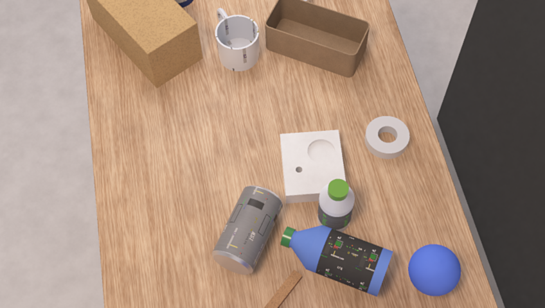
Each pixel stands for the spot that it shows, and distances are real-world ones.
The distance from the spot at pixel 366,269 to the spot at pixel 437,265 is 9.9 cm.
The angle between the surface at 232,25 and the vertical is 1°.
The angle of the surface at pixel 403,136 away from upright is 90°.
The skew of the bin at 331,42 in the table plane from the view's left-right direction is 24°.
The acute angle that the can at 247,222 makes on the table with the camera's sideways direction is 67°.
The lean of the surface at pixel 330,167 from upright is 90°.
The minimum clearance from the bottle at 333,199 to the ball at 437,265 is 10.7 cm.
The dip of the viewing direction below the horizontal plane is 61°.
